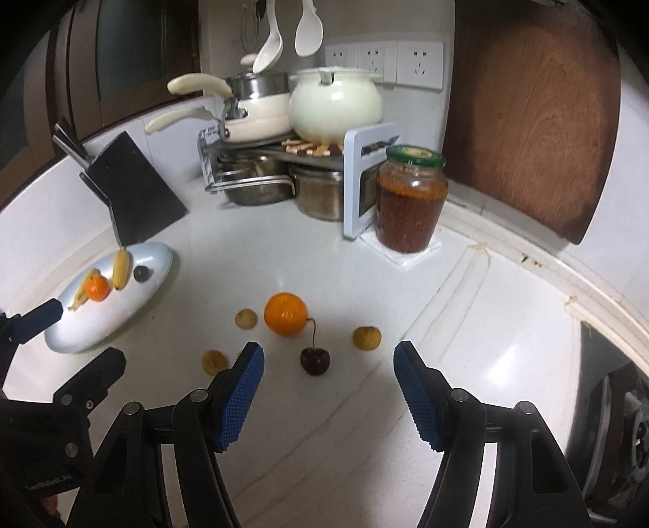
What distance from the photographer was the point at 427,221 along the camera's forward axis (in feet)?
1.05

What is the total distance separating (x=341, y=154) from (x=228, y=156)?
254 mm

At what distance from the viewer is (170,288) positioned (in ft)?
1.04

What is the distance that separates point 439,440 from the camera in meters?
0.06

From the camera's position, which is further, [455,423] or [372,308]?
[372,308]

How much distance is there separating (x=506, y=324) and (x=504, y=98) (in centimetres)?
31.4

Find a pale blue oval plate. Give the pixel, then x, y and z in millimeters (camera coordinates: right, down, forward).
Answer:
(158,260), at (-282, -32, 346)

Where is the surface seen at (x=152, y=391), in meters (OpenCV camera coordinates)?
(-0.192, 0.122, 0.202)

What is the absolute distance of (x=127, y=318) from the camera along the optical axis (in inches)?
10.43

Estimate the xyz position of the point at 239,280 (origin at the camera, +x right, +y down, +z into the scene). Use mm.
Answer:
(-122, 1, 328)

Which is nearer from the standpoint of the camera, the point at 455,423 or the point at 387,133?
the point at 455,423

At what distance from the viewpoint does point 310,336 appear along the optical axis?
264 millimetres

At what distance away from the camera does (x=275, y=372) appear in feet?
0.76

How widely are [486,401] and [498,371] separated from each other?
4.2 centimetres

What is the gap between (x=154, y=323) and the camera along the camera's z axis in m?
0.27

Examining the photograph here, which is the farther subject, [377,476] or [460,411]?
[377,476]

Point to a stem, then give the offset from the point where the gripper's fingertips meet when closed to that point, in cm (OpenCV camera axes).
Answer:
[313,336], offset (-1.7, 2.5, 13.4)

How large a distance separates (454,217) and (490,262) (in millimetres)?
108

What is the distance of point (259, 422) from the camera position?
0.634 feet
